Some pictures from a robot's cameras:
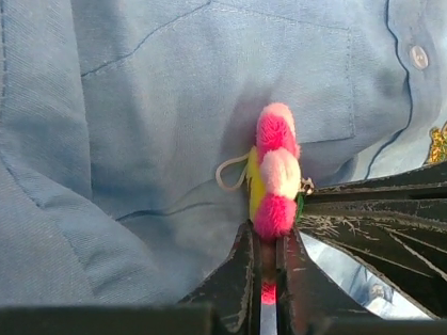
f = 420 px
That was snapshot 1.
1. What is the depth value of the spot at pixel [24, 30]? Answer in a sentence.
Looking through the camera, the spot at pixel [24, 30] is about 107 millimeters away.
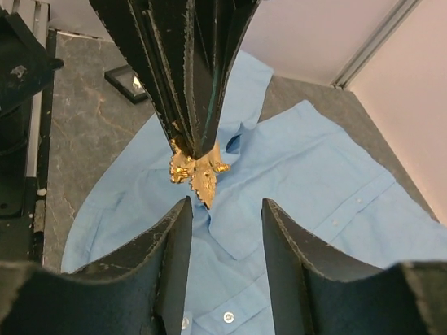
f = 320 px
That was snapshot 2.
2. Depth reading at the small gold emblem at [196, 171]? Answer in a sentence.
The small gold emblem at [196, 171] appears at a camera distance of 141 millimeters.
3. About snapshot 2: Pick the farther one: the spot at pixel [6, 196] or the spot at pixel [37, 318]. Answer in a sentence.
Seen from the camera, of the spot at pixel [6, 196] and the spot at pixel [37, 318] the further one is the spot at pixel [6, 196].
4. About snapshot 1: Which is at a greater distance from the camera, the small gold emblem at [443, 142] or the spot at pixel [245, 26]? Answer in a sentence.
Depth comparison of the small gold emblem at [443, 142] and the spot at pixel [245, 26]: the farther is the small gold emblem at [443, 142].
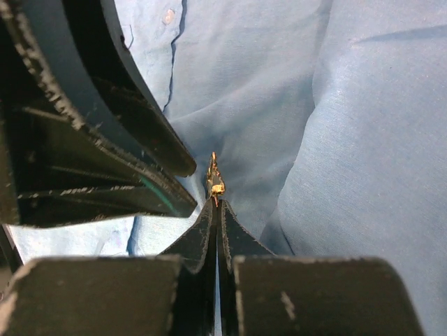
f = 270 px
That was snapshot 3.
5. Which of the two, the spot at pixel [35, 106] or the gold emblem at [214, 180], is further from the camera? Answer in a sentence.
Between the gold emblem at [214, 180] and the spot at pixel [35, 106], the one that lies farther from the camera is the gold emblem at [214, 180].
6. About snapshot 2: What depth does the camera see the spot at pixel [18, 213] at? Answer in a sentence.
Judging by eye, the spot at pixel [18, 213] is 325 millimeters from the camera.
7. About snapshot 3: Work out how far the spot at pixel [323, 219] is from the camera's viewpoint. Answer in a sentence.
The camera's distance to the spot at pixel [323, 219] comes out to 113 millimeters.
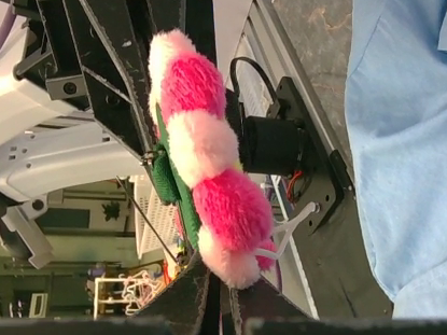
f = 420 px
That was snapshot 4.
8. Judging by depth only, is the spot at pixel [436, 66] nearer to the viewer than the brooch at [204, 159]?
no
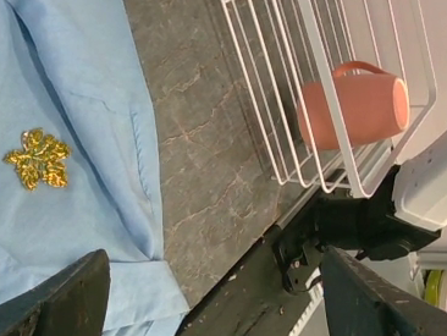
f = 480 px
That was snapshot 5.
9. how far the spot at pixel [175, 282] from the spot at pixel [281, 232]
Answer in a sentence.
From the spot at pixel [175, 282] to the spot at pixel [281, 232] it is 187 millimeters.
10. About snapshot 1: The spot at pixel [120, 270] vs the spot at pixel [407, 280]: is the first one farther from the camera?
no
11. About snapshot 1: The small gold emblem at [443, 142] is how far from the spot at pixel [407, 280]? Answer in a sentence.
distance from the spot at pixel [407, 280] to the small gold emblem at [443, 142] is roughly 133 millimeters
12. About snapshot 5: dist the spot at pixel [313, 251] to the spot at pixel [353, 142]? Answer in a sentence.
A straight line from the spot at pixel [313, 251] to the spot at pixel [353, 142] would be 138 millimeters long.
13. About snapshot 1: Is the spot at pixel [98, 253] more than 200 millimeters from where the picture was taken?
no
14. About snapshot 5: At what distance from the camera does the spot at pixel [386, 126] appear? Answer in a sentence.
The distance from the camera to the spot at pixel [386, 126] is 504 millimeters.
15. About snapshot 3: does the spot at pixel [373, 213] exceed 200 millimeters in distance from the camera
no
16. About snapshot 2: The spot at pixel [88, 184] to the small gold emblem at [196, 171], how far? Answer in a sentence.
The real-world distance between the spot at pixel [88, 184] and the small gold emblem at [196, 171] is approximately 283 millimeters.
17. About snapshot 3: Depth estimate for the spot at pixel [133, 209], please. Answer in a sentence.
The photo places the spot at pixel [133, 209] at a depth of 138 millimeters.
